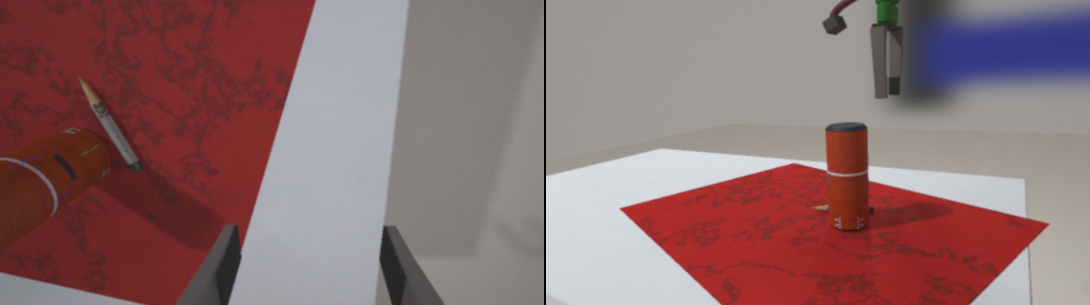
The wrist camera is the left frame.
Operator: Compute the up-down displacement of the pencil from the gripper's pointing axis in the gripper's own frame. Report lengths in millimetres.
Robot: up by 8
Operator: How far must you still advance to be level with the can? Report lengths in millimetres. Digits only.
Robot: 42
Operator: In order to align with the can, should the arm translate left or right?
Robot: left
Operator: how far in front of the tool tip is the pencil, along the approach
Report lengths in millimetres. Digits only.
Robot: 142
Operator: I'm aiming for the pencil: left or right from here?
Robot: left
